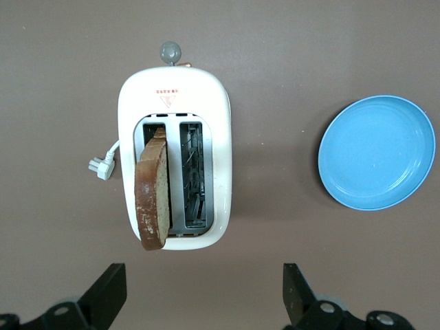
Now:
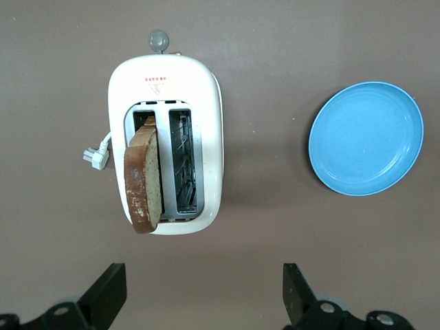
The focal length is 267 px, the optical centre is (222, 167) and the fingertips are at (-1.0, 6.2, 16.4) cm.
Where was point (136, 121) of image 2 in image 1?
[145, 133]
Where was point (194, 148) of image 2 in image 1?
[205, 161]
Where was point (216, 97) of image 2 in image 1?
[227, 110]
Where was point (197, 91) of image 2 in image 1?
[209, 104]
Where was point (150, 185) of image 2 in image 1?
[160, 201]
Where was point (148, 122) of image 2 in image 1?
[158, 134]
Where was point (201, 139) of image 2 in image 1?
[211, 153]
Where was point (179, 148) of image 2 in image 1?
[188, 160]
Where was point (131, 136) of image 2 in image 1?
[141, 149]
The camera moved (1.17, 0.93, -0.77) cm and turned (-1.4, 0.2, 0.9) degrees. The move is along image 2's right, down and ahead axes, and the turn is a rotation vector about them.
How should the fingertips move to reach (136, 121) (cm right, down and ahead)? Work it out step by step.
Match in image 1: (145, 133)
Lens distortion: small
Corrected for the turn = (145, 133) rotated by (1.4, -0.2, -0.9) degrees = (143, 128)
Shift in x = 143 - 136 = 7 px, too small to triangulate
Depth ≈ 32.1 cm
Right of the camera = (x - centre x) · depth / focal length = (136 - 222) · 32.1 / 267 = -10.3 cm
Down from the camera = (y - centre y) · depth / focal length = (121 - 167) · 32.1 / 267 = -5.5 cm
From the fingertips = (right, down, depth) - fingertips = (-10.3, -5.5, 32.1) - (-1.0, 6.2, 16.4) = (-9.3, -11.7, 15.7) cm
Would closing now pinch that exact spot? no
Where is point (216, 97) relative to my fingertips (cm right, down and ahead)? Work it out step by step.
Match in image 1: (227, 110)
Lens distortion: small
Corrected for the turn = (227, 110) rotated by (1.4, -0.2, -0.9) degrees = (225, 103)
Shift in x = 225 - 216 = 9 px, too small to triangulate
Depth ≈ 31.5 cm
Right of the camera = (x - centre x) · depth / focal length = (216 - 222) · 31.5 / 267 = -0.7 cm
Down from the camera = (y - centre y) · depth / focal length = (97 - 167) · 31.5 / 267 = -8.3 cm
From the fingertips = (right, down, depth) - fingertips = (-0.7, -8.3, 31.5) - (-1.0, 6.2, 16.4) = (0.3, -14.5, 15.1) cm
Would closing now pinch that exact spot? no
